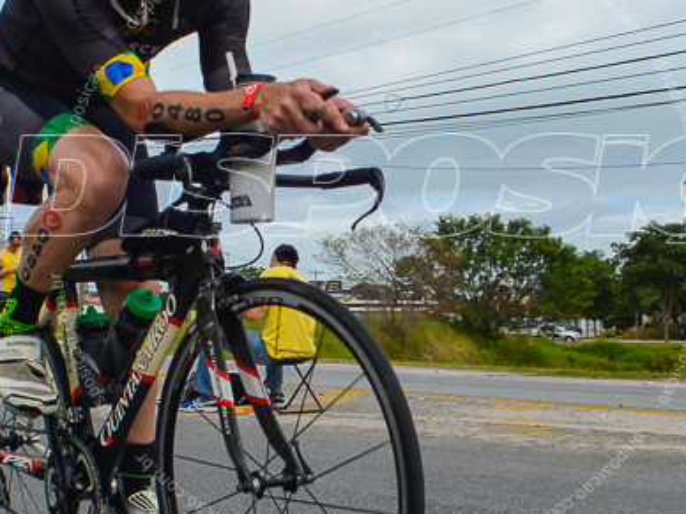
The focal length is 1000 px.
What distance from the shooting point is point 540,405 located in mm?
8392

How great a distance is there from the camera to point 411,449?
1.96 m

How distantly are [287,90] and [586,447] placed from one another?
4159 mm

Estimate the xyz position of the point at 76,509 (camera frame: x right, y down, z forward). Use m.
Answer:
(-0.71, 0.68, 2.74)

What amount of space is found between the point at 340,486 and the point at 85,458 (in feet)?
2.39

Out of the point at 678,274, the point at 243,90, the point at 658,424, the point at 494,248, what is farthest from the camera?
the point at 678,274

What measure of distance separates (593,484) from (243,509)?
2.32 meters

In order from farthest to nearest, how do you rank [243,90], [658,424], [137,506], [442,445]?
[658,424], [442,445], [137,506], [243,90]

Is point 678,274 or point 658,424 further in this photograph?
point 678,274

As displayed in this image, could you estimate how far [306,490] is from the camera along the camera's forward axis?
2.39 metres

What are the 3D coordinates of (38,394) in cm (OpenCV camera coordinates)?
(-85, 38, 284)

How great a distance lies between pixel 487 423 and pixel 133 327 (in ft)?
15.7

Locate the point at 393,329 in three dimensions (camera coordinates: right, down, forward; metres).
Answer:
(1.35, 1.91, 26.58)

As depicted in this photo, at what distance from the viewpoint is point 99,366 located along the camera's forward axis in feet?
8.83

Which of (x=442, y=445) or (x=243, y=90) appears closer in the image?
(x=243, y=90)

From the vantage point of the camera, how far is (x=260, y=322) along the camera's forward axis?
233 cm

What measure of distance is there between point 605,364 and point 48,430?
1123 inches

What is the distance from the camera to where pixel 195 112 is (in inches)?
84.4

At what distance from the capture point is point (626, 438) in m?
6.02

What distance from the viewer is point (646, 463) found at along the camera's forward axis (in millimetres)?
4998

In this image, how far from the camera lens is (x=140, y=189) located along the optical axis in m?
2.82

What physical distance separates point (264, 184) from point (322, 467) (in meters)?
0.66
